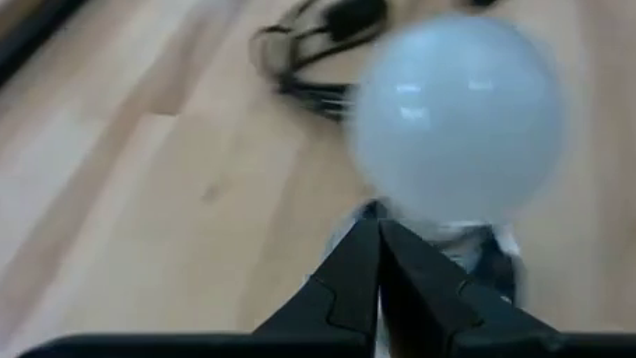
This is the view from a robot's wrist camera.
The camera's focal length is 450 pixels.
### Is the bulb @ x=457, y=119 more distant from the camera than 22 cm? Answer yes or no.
no

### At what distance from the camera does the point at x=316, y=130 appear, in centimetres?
The camera is 29.7 cm from the point at x=316, y=130.

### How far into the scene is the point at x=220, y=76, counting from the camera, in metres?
Close to 0.336 m.

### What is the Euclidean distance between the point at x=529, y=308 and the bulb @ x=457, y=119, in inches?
I get 6.1 in.

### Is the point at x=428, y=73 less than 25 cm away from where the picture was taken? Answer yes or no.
yes

